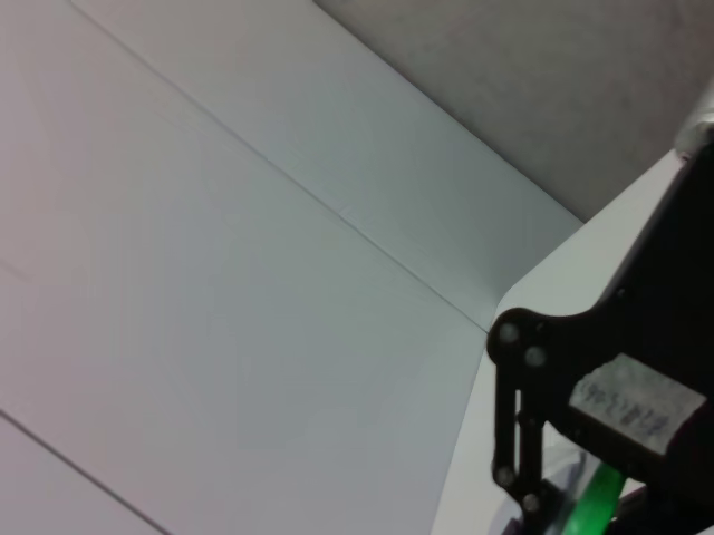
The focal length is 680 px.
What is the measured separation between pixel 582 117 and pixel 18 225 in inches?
27.54

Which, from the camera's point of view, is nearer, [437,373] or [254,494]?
[254,494]

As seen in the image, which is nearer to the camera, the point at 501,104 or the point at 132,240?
the point at 132,240

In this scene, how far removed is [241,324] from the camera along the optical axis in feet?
1.874

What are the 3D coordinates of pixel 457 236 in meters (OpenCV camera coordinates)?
(0.131, -0.041, 0.821)

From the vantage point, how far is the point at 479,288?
789 millimetres

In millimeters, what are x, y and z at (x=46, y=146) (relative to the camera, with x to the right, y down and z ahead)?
(-246, -101, 558)

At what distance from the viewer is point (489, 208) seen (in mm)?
892

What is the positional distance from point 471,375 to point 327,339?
6.88 inches

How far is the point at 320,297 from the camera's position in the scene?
640 millimetres

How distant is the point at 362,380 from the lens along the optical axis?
614 millimetres

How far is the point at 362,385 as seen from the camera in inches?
24.06

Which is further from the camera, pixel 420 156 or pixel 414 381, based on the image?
pixel 420 156

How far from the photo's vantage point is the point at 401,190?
0.805 m

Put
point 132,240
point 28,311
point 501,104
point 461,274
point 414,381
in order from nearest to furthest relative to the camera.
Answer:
1. point 28,311
2. point 132,240
3. point 414,381
4. point 461,274
5. point 501,104

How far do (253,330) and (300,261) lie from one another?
0.101 metres

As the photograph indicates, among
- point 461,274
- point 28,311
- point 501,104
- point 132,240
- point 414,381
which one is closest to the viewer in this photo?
point 28,311

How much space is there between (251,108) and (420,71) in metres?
0.294

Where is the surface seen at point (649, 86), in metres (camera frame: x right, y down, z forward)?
(0.374, -0.230, 0.855)

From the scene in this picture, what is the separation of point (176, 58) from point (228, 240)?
0.727 ft

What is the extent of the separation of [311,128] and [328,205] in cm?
10.9

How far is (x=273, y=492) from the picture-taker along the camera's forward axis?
508 mm

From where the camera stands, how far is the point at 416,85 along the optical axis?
94.0 centimetres
